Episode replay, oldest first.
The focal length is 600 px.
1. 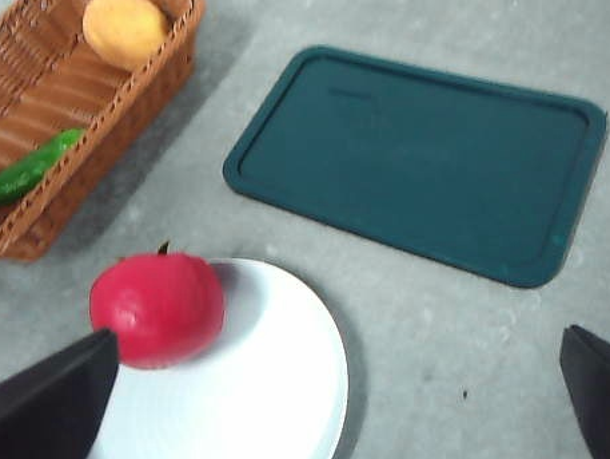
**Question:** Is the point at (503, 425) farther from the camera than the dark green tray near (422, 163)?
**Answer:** no

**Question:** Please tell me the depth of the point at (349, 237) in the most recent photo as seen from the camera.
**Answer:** roughly 0.437 meters

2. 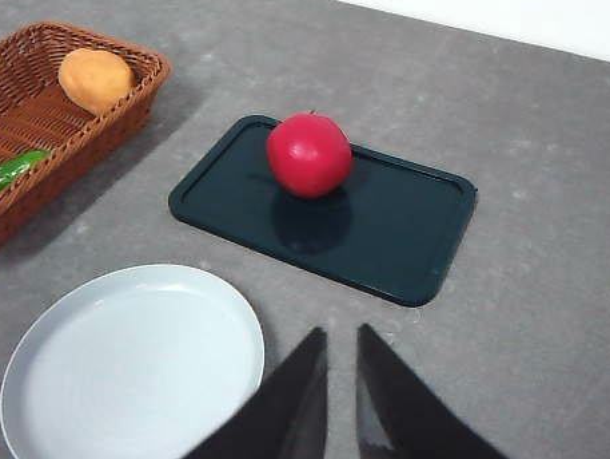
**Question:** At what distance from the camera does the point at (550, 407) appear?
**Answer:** roughly 0.437 meters

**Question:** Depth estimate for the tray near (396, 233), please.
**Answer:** roughly 0.544 meters

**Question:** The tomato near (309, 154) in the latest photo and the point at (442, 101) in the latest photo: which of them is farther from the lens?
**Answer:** the point at (442, 101) in the latest photo

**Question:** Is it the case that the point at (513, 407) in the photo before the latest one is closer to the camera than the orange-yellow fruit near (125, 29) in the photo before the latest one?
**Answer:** yes

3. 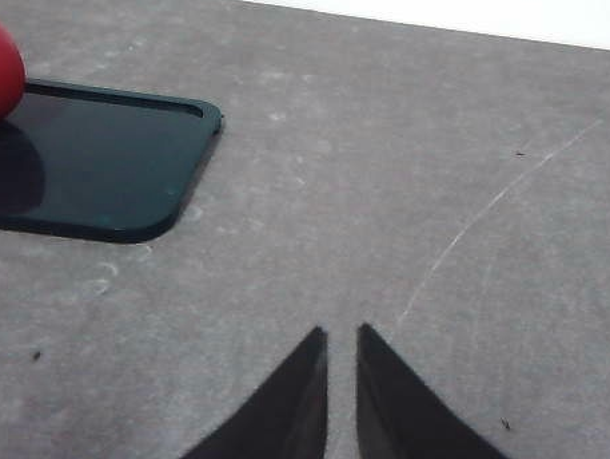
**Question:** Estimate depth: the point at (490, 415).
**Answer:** roughly 0.253 meters

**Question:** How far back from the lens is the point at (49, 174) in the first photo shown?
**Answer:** roughly 0.446 meters

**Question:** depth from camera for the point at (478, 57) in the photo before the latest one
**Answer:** roughly 0.734 meters

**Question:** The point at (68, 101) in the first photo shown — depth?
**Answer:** roughly 0.568 meters

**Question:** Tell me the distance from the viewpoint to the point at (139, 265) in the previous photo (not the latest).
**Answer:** roughly 0.535 meters

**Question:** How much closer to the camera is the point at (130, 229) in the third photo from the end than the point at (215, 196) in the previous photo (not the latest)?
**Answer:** 0.095 meters

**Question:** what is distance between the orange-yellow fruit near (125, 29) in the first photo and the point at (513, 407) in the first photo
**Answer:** roughly 0.416 meters

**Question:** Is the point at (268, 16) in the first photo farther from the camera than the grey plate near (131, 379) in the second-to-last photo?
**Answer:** yes

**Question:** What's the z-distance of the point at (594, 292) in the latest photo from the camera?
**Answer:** roughly 0.324 meters

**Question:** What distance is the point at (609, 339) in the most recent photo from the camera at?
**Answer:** roughly 0.296 meters

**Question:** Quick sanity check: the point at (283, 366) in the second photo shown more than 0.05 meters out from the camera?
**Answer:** yes

